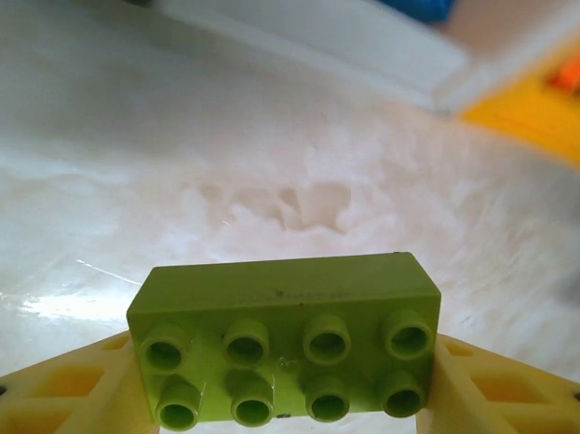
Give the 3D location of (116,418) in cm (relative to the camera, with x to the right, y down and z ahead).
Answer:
(-3.3, 3.9, 6.9)

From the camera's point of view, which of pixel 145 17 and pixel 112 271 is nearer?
pixel 145 17

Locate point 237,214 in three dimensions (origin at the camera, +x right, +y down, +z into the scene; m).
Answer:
(-0.023, -0.001, 0.165)

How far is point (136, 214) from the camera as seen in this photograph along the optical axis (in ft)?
0.485

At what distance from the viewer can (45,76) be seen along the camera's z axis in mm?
122

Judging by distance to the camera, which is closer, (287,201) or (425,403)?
(425,403)

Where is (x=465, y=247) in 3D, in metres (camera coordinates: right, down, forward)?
(0.112, 0.020, 0.233)

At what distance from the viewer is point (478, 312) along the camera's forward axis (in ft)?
0.854

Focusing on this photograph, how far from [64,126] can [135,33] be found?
4.2 centimetres

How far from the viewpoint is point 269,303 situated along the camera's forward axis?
0.072 meters

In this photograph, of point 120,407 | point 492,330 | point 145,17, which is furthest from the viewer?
point 492,330

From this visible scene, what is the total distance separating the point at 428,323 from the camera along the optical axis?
2.88 inches

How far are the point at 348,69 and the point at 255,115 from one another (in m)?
0.045

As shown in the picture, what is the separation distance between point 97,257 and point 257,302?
4.08 inches

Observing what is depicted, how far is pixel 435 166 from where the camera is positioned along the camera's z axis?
20.2 centimetres

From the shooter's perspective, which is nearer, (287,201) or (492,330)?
(287,201)

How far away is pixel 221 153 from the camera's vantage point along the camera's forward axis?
0.504 ft

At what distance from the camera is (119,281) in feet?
0.504

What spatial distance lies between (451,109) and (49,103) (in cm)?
15.1

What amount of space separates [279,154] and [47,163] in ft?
0.296

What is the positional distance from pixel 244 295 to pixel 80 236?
100 mm

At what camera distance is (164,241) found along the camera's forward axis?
0.511ft

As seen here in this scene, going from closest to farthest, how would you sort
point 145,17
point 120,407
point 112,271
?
point 120,407, point 145,17, point 112,271
